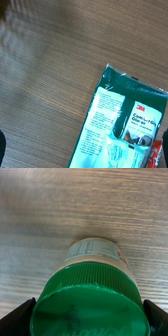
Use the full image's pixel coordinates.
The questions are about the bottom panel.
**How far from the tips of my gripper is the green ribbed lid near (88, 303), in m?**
About 0.025 meters.

